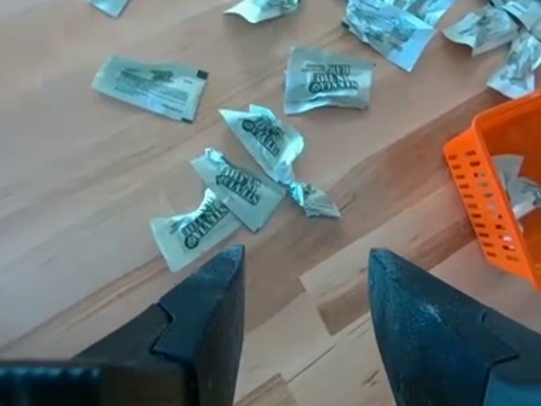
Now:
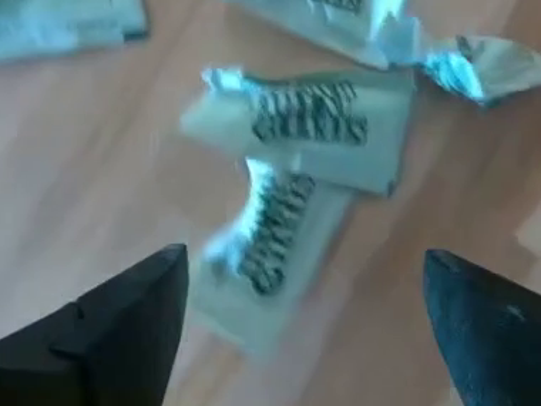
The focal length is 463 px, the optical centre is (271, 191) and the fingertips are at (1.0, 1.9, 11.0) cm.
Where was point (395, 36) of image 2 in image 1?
[283, 170]
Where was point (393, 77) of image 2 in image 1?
[278, 186]
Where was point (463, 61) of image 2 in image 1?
[304, 192]
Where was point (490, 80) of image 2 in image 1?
[312, 204]
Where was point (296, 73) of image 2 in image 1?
[241, 166]
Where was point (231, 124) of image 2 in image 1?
[208, 171]
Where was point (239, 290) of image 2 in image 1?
[177, 239]
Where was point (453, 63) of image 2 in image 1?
[300, 190]
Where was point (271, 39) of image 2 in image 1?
[238, 148]
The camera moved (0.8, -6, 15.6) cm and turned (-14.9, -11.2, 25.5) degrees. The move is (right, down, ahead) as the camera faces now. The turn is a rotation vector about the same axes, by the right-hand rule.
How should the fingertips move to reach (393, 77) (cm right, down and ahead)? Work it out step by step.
Match in image 1: (278, 186)
Lens distortion: small
Corrected for the turn = (278, 186) rotated by (14.9, 11.2, -25.5) degrees = (339, 41)
Disparity in x = 339 - 393 = -54 px
Pixels from centre = 339 - 271 = 68 px
Depth = (focal length * move right - pixels from centre * move ahead) / disparity = (463 * 0.8 - 68 * 15.6) / (-54) = (370.4 - 1060.8) / (-54) = -690.4 / (-54) = 12.8 cm
Right of the camera = (x - centre x) * depth / focal length = (393 - 271) * 12.8 / 463 = 3.4 cm
Down from the camera = (y - centre y) * depth / focal length = (77 - 191) * 12.8 / 463 = -3.2 cm
From the fingertips = (right, down, depth) - fingertips = (3.4, -3.2, 12.8) - (1.0, 1.9, 11.0) = (2.4, -5.1, 1.8) cm
Is that point where the fingertips would close? no
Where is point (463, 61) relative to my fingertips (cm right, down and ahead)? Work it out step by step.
Match in image 1: (304, 192)
Lens distortion: small
Corrected for the turn = (304, 192) rotated by (14.9, 11.2, -25.5) degrees = (367, 34)
Disparity in x = 367 - 463 = -96 px
Pixels from centre = 367 - 271 = 96 px
Depth = (focal length * move right - pixels from centre * move ahead) / disparity = (463 * 0.8 - 96 * 15.6) / (-96) = (370.4 - 1497.6) / (-96) = -1127.2 / (-96) = 11.7 cm
Right of the camera = (x - centre x) * depth / focal length = (463 - 271) * 11.7 / 463 = 4.9 cm
Down from the camera = (y - centre y) * depth / focal length = (61 - 191) * 11.7 / 463 = -3.3 cm
From the fingertips = (right, down, depth) - fingertips = (4.9, -3.3, 11.7) - (1.0, 1.9, 11.0) = (3.9, -5.2, 0.7) cm
Is that point where the fingertips would close? no
